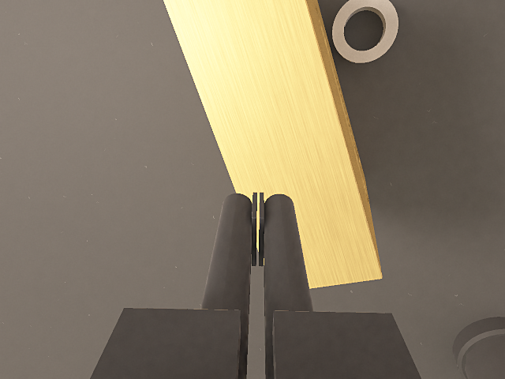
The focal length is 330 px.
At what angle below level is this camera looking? approximately 65°
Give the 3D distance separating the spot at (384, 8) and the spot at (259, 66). approximately 16.7 cm
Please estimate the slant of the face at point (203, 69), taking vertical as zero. approximately 90°
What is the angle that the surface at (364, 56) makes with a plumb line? approximately 90°
